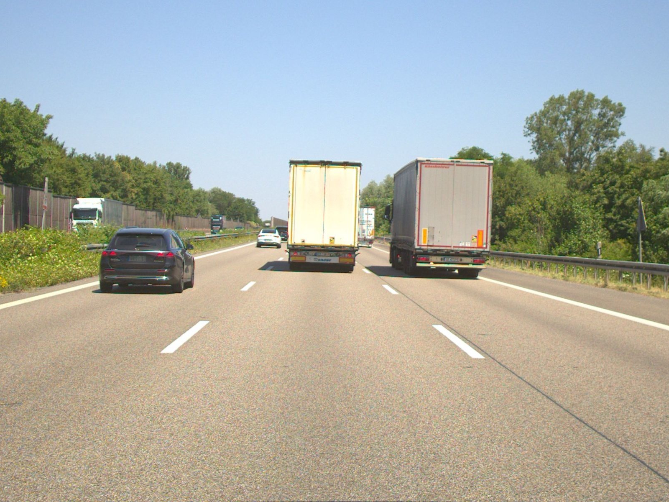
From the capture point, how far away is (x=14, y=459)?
9.42 m

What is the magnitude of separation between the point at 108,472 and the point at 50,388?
4683 millimetres

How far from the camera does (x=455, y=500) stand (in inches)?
320

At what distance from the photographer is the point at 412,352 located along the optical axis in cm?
1813

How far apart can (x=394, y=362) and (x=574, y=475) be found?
7572mm

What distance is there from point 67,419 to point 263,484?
316cm

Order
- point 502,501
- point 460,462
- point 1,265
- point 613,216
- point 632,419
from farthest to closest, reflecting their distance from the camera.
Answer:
point 613,216
point 1,265
point 632,419
point 460,462
point 502,501

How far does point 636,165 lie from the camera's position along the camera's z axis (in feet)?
256

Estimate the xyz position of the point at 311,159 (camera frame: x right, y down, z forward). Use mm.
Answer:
(-806, -3186, 50340)

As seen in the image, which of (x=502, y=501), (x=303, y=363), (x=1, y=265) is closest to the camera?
(x=502, y=501)

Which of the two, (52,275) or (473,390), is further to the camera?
(52,275)

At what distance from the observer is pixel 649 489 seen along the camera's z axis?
28.2 ft

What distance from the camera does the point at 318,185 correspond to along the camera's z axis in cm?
5037

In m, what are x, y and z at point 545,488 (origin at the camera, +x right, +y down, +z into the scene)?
(1.27, 1.41, 8.59)

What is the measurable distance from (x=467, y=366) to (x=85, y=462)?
7.68m

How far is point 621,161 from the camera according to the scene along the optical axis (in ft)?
257

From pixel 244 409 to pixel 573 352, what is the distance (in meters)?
7.44

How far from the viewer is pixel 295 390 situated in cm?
1355

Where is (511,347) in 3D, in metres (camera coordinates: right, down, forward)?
(2.37, 1.28, 19.13)

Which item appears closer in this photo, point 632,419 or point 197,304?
point 632,419

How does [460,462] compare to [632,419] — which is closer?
[460,462]

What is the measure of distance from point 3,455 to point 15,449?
0.12m

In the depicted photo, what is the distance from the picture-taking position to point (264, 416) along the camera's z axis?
38.6ft
